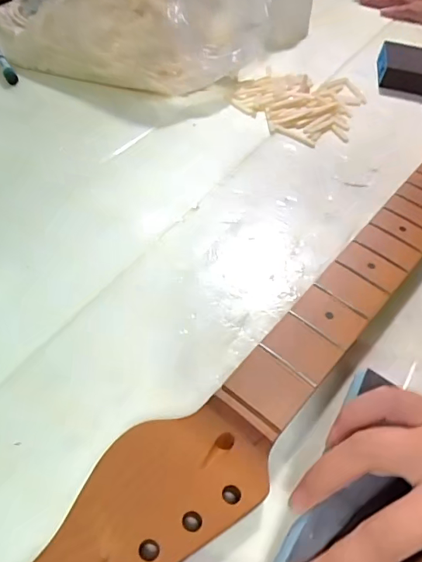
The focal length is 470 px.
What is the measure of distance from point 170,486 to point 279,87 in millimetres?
434

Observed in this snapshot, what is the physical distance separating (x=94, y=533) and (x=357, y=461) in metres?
0.131

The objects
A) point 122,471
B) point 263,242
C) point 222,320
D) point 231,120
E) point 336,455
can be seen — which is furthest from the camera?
point 231,120

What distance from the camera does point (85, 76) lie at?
492mm

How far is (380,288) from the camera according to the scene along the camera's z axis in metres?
0.329

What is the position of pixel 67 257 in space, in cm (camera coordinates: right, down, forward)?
(-11.0, -1.8, 35.6)

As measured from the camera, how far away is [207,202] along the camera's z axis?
0.404 m

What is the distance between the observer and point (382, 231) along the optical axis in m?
0.367

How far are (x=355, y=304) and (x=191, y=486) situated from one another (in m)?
0.160

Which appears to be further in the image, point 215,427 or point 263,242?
point 263,242

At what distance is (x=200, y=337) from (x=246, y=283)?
0.199ft

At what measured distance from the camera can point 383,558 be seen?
19.4 cm

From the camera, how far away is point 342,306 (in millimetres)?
315

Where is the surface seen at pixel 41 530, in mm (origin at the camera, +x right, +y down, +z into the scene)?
(-87, 128, 235)

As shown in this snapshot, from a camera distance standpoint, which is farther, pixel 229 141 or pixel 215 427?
pixel 229 141

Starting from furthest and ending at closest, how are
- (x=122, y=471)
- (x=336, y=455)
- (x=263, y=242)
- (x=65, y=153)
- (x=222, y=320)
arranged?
(x=65, y=153), (x=263, y=242), (x=222, y=320), (x=122, y=471), (x=336, y=455)

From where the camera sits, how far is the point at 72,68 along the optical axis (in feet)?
1.600

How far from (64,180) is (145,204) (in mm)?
77

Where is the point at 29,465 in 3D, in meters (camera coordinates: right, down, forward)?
(-0.100, 0.102, 0.252)

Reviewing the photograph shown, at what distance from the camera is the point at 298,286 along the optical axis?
1.160 ft

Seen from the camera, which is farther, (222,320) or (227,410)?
(222,320)

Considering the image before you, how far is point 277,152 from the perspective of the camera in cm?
46.2

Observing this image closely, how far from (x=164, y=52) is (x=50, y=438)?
43.6 cm
